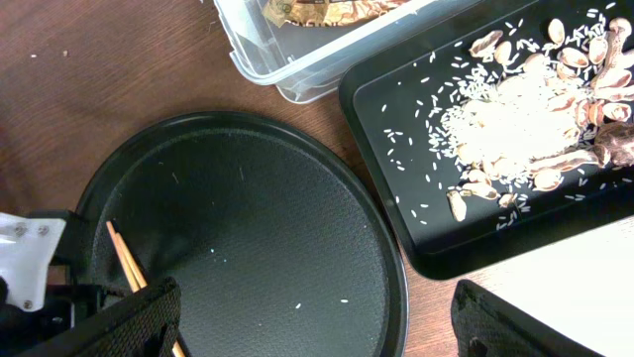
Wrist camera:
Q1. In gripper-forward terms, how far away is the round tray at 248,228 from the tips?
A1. about 20.0 cm

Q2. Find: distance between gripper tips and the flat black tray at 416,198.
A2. about 21.6 cm

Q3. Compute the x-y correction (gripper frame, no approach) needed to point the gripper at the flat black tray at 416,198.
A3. right: 9.1 cm, down: 6.6 cm

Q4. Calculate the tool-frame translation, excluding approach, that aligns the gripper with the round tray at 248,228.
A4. left: 6.7 cm, down: 10.9 cm

